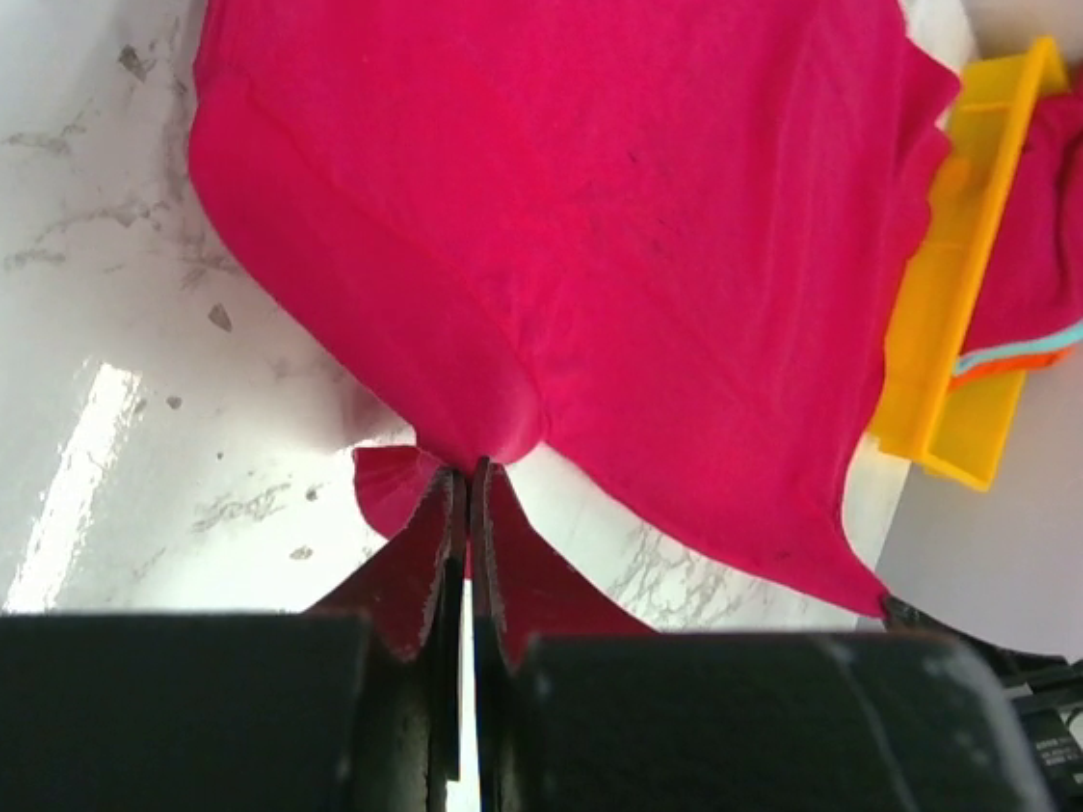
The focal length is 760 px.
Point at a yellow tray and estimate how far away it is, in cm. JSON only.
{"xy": [952, 433], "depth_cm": 80.0}
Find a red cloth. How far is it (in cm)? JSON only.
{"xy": [584, 184], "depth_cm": 37.2}
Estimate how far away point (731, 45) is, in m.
0.427
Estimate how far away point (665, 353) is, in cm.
44.4
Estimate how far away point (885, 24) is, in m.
0.536
